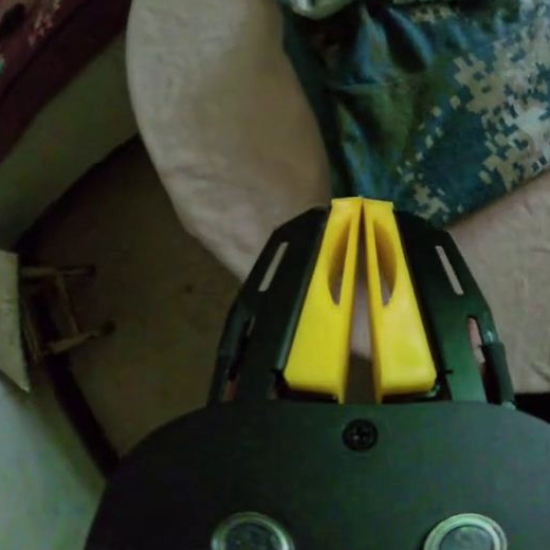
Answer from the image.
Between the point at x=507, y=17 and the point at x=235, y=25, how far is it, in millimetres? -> I get 276 millimetres.
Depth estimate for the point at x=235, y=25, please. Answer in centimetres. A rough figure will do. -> The camera is 23 centimetres from the point at x=235, y=25.
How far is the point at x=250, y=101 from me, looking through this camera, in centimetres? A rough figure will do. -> Approximately 23 centimetres.
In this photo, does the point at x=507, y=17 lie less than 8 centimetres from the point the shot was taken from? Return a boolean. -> false
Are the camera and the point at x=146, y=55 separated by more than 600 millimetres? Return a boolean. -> false
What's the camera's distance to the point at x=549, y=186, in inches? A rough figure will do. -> I'd estimate 7 inches.
